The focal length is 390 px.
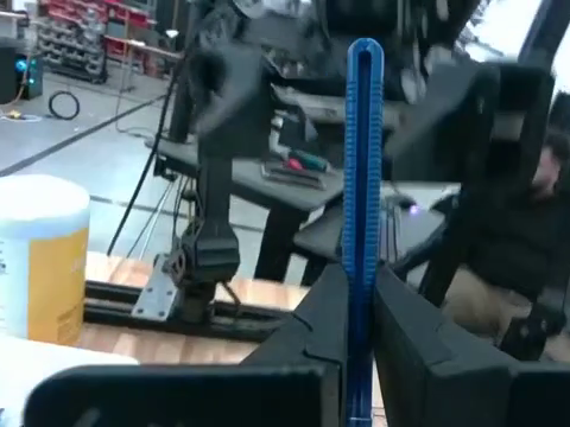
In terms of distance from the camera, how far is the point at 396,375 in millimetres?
73

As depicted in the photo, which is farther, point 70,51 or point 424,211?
point 70,51

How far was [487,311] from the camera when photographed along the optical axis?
762mm

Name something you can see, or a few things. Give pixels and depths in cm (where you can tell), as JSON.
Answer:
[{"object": "thin blue stick", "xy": [362, 178], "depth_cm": 9.4}, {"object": "seated person", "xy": [532, 237]}]

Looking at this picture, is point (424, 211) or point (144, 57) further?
point (144, 57)

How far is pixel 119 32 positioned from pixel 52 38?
67.6 cm

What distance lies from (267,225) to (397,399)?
80.8 centimetres

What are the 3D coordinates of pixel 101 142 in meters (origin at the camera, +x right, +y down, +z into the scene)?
(-1.610, -0.624, 3.559)

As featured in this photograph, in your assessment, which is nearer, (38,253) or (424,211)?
(38,253)

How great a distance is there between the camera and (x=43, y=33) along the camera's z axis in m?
4.404

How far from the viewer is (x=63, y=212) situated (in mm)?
420

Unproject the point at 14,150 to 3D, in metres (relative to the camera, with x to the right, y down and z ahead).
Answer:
(-2.003, -0.473, 3.053)

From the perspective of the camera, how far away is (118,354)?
0.535 meters

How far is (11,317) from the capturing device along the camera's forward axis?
1.424 ft

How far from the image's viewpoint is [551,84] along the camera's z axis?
16.2 centimetres

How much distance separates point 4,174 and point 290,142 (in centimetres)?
242.4

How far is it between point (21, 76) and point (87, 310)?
13.364 feet

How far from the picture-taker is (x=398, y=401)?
7.2cm
